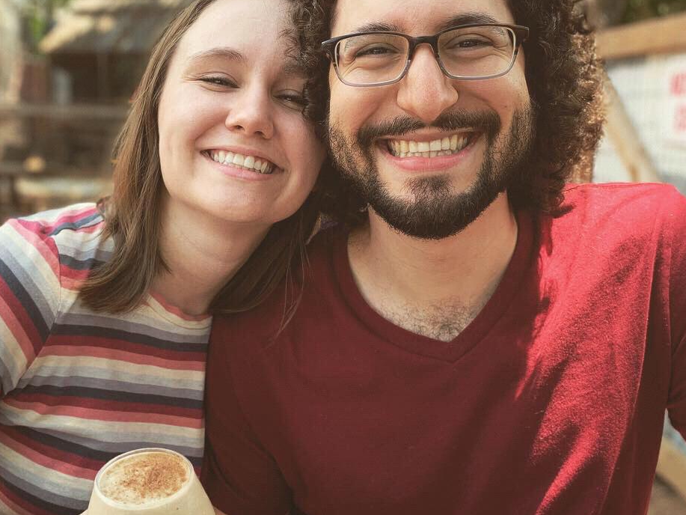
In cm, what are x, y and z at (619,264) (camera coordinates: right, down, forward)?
(50, 1, 159)

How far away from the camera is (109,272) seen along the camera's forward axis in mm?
1532

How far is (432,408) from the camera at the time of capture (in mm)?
1541

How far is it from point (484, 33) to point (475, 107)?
0.14 meters

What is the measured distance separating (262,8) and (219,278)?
57 cm

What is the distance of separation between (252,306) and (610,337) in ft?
2.22

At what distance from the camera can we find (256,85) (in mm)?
1657

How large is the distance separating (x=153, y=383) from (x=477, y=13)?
3.07 feet

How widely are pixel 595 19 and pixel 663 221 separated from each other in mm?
4512

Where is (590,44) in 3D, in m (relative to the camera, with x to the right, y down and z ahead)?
(0.60, -0.52, 2.09)

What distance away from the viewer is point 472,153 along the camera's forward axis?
1625mm

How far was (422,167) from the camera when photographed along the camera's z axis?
1599 millimetres

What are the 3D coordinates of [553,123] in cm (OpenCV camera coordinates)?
(47, -30, 192)

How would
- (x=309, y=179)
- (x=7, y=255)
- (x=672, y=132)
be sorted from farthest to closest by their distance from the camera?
(x=672, y=132), (x=309, y=179), (x=7, y=255)

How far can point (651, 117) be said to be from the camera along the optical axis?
12.7 ft

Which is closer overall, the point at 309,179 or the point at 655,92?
the point at 309,179

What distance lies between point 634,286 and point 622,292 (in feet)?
0.07

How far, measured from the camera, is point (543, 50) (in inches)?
73.7

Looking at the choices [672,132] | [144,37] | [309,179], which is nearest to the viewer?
[309,179]

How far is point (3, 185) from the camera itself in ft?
34.5

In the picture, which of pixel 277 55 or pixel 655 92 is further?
pixel 655 92

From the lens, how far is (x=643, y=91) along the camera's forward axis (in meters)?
3.96
